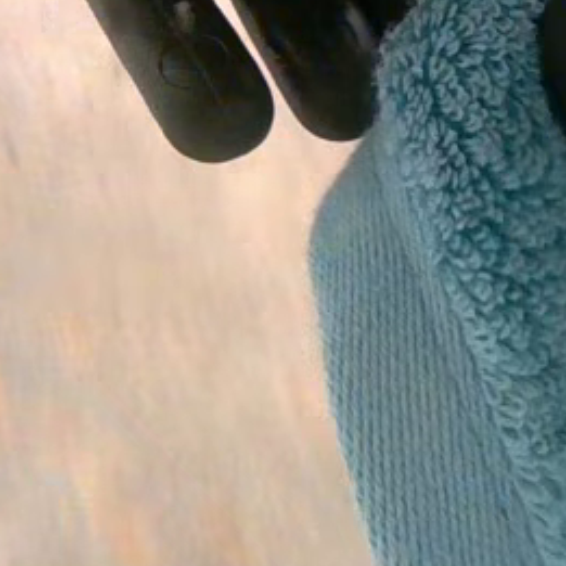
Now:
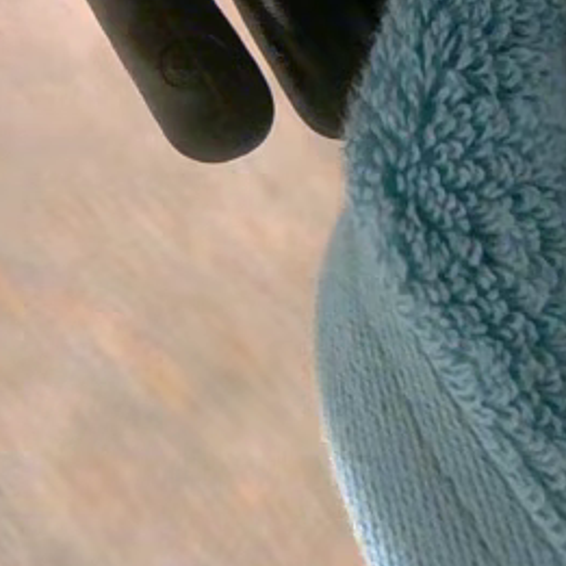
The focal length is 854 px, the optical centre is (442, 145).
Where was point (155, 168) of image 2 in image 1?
[204, 291]
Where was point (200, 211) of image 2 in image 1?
[239, 354]
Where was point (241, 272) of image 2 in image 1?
[265, 440]
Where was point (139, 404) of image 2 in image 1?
out of view
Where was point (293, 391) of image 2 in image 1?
out of view
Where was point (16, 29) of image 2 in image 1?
[110, 109]
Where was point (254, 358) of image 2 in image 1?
[249, 557]
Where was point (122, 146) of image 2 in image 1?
[177, 258]
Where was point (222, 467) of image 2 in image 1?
out of view
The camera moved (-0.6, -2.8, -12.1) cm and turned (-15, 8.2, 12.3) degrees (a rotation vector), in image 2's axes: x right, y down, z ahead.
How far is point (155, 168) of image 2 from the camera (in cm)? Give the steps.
Same point in image 1: (204, 291)
Lens distortion: small
With the camera's turn undone = (204, 291) rotated by (15, -8.2, -12.3) degrees = (86, 131)
Parallax in x = 86 - 155 = -69 px
Pixels from centre = 86 - 442 = -356 px
Depth = (focal length * move right - pixels from centre * move ahead) / parallax = (854 * (-0.6) - (-356) * (-12.1)) / (-69) = (-512.4 - 4307.6) / (-69) = -4820 / (-69) = 69.9 cm
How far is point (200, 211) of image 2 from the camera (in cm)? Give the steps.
Same point in image 1: (239, 354)
Lens distortion: small
With the camera's turn undone = (239, 354) rotated by (15, -8.2, -12.3) degrees = (141, 183)
Parallax in x = 141 - 200 = -59 px
Pixels from centre = 141 - 442 = -301 px
Depth = (focal length * move right - pixels from centre * move ahead) / parallax = (854 * (-0.6) - (-301) * (-12.1)) / (-59) = (-512.4 - 3642.1) / (-59) = -4154.5 / (-59) = 70.4 cm
